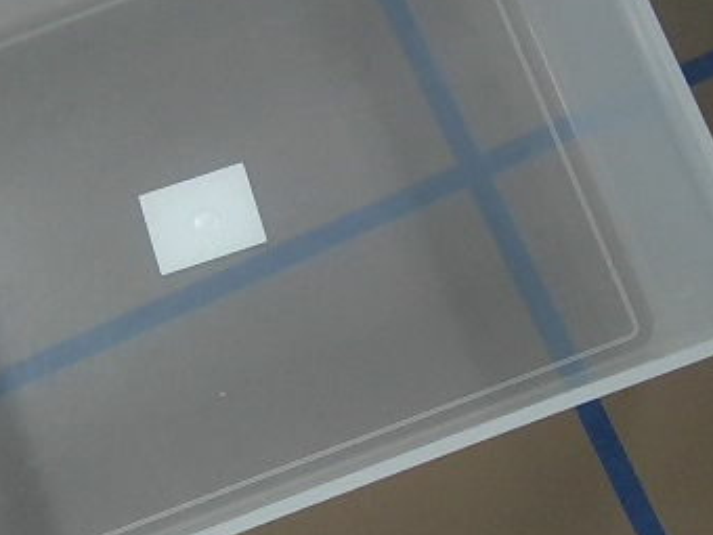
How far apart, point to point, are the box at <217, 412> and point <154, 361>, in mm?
32 mm
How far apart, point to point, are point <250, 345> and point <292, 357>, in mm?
17 mm
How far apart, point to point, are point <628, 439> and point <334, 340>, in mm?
118 mm
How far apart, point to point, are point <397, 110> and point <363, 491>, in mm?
152 mm
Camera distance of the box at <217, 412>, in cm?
37.9 cm
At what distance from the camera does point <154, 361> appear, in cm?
38.3 cm
